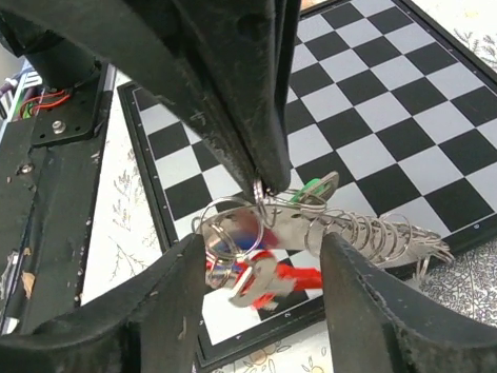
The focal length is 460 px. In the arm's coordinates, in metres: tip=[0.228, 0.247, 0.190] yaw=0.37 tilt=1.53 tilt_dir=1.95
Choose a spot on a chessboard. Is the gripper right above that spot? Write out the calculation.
Chessboard: pixel (448, 154)
Going straight down, the gripper lands at: (261, 242)
Error right in the picture: about 0.115 m
Error up in the picture: about 0.157 m
Picture right, in the arm's axes = (cos(yaw), sin(yaw)) = (cos(0.37), sin(0.37)) = (0.932, 0.362)
Picture up, in the arm's axes = (-sin(yaw), cos(yaw)) = (-0.362, 0.932)
Move = error right * picture right + error up * picture up = 0.115 * (0.932, 0.362) + 0.157 * (-0.362, 0.932) = (0.050, 0.188) m
Target = tip + move = (0.228, 0.247) + (0.050, 0.188) = (0.278, 0.435) m
Length of the move = sqrt(0.050^2 + 0.188^2) = 0.195 m
Lined up (within 0.02 m)? 0.195 >= 0.02, so no
